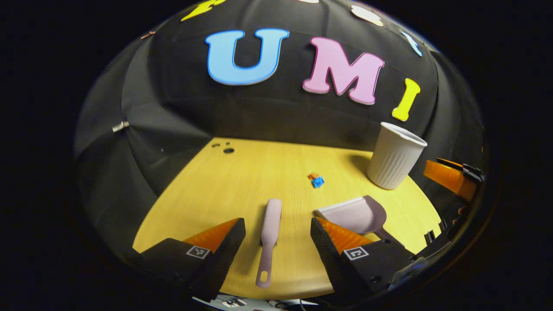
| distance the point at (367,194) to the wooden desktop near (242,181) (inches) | 17.3 |
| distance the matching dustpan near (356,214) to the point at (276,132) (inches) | 19.9 |
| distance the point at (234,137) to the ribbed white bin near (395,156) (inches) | 28.1 |
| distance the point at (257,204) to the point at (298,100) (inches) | 18.5 |
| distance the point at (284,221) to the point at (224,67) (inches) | 24.7 |
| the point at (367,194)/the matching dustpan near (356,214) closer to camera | matching dustpan near (356,214) |
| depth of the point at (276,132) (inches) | 25.2 |
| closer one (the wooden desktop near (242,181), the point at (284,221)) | point at (284,221) |
